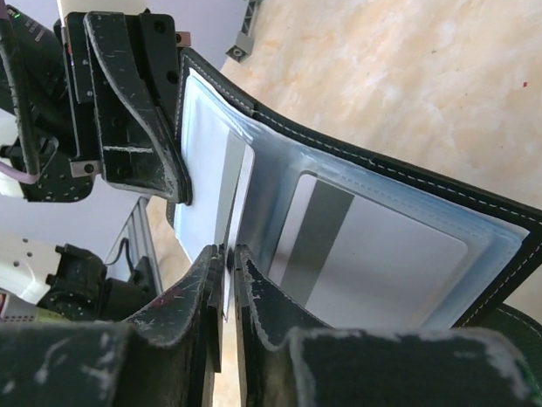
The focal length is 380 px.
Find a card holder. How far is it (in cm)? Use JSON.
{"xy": [485, 237], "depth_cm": 10.8}
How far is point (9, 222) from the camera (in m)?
0.760
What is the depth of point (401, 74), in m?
0.309
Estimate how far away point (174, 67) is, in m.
0.220
